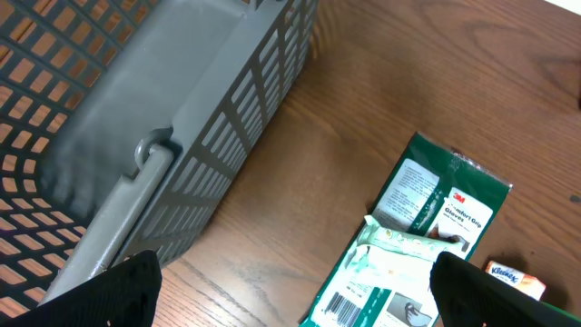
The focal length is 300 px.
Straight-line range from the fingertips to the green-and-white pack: 35 cm.
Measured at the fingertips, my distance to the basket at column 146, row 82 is 41 cm.
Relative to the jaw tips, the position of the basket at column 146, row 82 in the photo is higher.
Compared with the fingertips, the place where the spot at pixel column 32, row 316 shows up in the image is lower.
